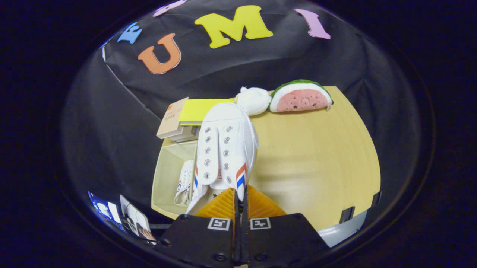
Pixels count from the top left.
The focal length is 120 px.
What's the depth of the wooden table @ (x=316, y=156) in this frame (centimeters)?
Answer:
36.7 cm
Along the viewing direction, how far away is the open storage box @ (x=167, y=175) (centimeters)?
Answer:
39.3 cm
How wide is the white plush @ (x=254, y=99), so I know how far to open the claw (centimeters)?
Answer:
14.7 cm
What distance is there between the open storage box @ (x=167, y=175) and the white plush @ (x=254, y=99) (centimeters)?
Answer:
50.8 cm
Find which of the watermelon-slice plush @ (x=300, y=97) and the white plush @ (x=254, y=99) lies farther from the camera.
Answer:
The white plush
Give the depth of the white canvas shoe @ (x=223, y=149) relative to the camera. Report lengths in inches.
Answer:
5.6 in
